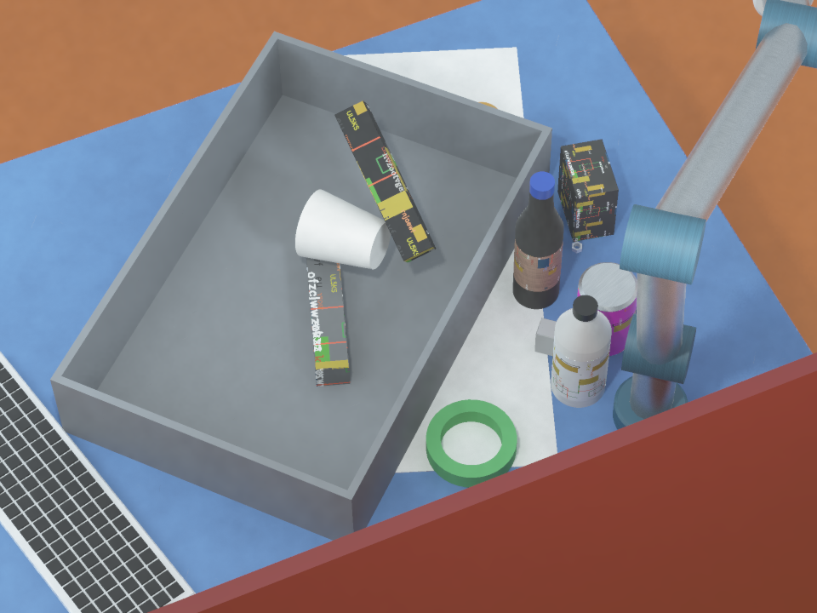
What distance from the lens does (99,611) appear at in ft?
8.93

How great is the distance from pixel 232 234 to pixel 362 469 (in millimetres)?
474

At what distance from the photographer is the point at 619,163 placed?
3101 mm

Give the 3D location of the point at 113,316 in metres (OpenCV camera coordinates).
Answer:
(-0.365, 0.012, 2.871)

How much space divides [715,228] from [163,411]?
759mm

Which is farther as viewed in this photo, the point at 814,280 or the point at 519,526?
the point at 814,280

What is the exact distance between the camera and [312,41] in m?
4.06

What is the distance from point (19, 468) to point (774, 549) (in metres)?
0.92

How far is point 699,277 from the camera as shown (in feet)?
9.82

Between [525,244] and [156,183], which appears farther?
[156,183]

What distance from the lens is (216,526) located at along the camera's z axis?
2.80 m

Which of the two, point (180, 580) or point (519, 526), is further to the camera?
point (180, 580)

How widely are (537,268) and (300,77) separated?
461mm

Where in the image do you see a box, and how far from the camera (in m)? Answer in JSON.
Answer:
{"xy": [587, 190], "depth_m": 2.952}

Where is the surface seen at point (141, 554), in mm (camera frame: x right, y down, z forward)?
(-317, 295, 2759)

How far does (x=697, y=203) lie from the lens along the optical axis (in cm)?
240.2

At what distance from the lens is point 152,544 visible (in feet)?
9.09

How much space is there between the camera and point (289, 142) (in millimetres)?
3123
